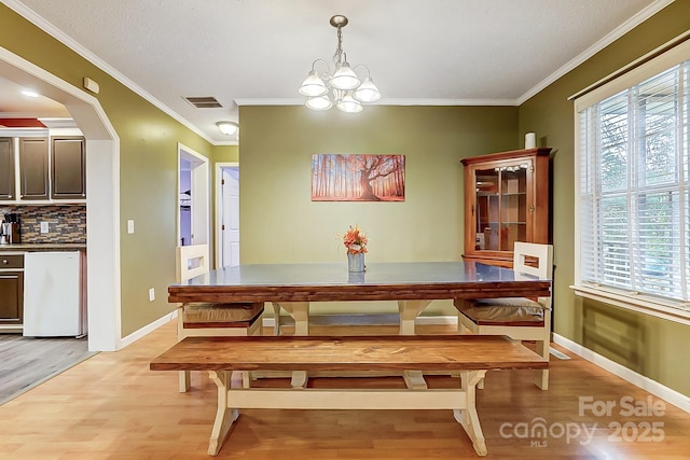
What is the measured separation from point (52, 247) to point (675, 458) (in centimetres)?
459

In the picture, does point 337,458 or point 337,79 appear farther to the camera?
point 337,79

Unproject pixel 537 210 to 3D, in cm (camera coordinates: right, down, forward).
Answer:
(170, -17, 306)

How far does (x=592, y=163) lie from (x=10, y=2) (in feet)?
12.8

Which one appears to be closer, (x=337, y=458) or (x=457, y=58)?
(x=337, y=458)

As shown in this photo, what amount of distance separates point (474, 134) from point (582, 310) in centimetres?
198

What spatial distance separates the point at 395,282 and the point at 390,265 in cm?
73

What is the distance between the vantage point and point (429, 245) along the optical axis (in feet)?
12.1

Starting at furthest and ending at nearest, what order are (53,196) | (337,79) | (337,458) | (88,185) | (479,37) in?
(53,196)
(88,185)
(479,37)
(337,79)
(337,458)

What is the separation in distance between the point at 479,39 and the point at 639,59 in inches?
38.3

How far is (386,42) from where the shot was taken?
2471mm

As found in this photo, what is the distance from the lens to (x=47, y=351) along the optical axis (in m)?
2.91

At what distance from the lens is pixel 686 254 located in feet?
6.25

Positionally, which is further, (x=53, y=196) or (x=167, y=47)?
(x=53, y=196)

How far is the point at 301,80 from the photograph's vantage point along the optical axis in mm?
3127

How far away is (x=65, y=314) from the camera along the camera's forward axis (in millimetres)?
3203

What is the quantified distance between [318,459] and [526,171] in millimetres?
2832

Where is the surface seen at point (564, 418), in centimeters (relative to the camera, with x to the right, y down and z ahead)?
(118, 102, 187)

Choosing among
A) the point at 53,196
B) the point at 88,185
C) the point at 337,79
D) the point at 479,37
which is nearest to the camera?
the point at 337,79

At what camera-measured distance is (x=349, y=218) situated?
365 centimetres

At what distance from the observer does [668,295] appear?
204cm

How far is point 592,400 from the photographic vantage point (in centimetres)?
205

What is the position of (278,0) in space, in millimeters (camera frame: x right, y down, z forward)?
(-384, -1332, 2008)
